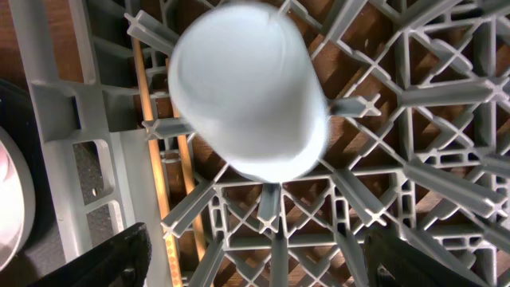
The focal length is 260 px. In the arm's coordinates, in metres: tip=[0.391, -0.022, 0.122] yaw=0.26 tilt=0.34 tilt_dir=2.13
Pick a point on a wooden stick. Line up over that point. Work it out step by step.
Wooden stick: pixel (139, 56)
Going straight down, the gripper lands at: (261, 198)
Offset right in the picture ≈ -0.102 m
Offset up in the picture ≈ 0.091 m
Picture right, in the arm's axes = (cos(yaw), sin(yaw)) = (cos(0.26), sin(0.26)) = (0.966, 0.257)
Picture up, in the arm's axes = (-sin(yaw), cos(yaw)) = (-0.257, 0.966)
Move = offset right × picture right + offset up × picture up = -0.102 × (0.966, 0.257) + 0.091 × (-0.257, 0.966) = (-0.122, 0.062) m
Target = tip + move = (0.391, -0.022) + (-0.122, 0.062) = (0.269, 0.040) m
Length of the move = √((-0.122)² + 0.062²) = 0.137 m
Lined up before the move (within 0.02 m)? 0.137 ≥ 0.02, so no
